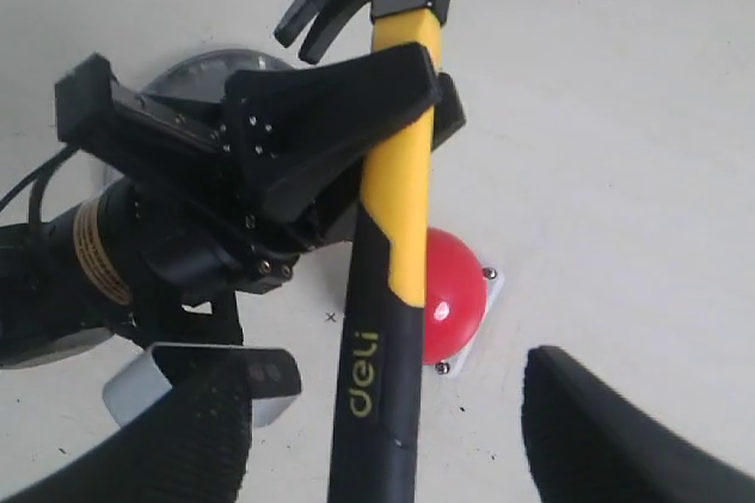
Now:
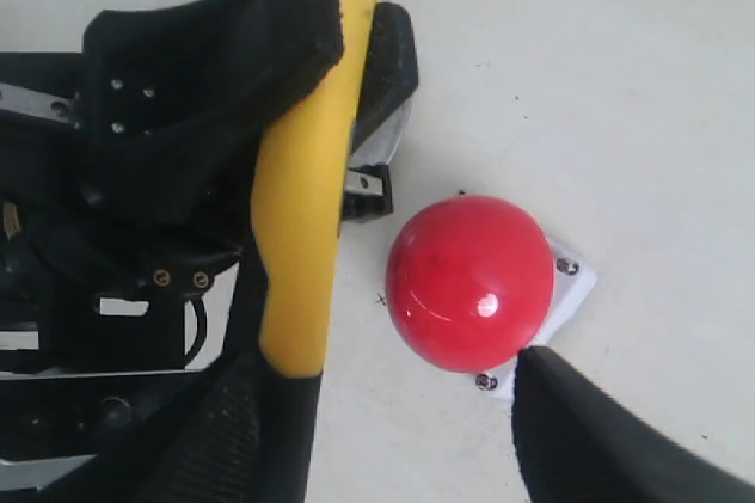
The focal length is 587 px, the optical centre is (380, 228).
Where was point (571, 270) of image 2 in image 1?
[493, 275]
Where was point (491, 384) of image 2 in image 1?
[446, 369]
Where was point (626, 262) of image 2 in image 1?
[523, 264]
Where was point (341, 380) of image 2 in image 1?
[306, 389]
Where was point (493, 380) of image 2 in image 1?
[447, 366]
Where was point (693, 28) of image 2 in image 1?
[545, 91]
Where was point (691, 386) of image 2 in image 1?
[578, 345]
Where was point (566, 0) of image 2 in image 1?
[450, 64]
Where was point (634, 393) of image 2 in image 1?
hidden
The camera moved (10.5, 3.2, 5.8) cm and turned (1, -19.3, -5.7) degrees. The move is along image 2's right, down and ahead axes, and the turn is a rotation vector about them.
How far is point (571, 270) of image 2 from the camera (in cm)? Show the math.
In image 1: (493, 275)
Lens distortion: small
Corrected for the turn = (493, 275) rotated by (-1, 19.3, 5.7) degrees = (715, 316)
Shift in x = 715 - 571 = 144 px
Pixels from centre = 715 - 380 = 335 px
Depth = (focal length * move right - pixels from centre * move ahead) / shift = (587 * 10.5 - 335 * 5.8) / 144 = (6163.5 - 1943) / 144 = 4220.5 / 144 = 29.3 cm
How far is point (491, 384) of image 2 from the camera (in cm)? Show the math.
In image 1: (446, 369)
Lens distortion: small
Corrected for the turn = (446, 369) rotated by (-1, 19.3, 5.7) degrees = (646, 411)
Shift in x = 646 - 491 = 155 px
Pixels from centre = 646 - 380 = 266 px
Depth = (focal length * move right - pixels from centre * move ahead) / shift = (587 * 10.5 - 266 * 5.8) / 155 = (6163.5 - 1542.8) / 155 = 4620.7 / 155 = 29.8 cm
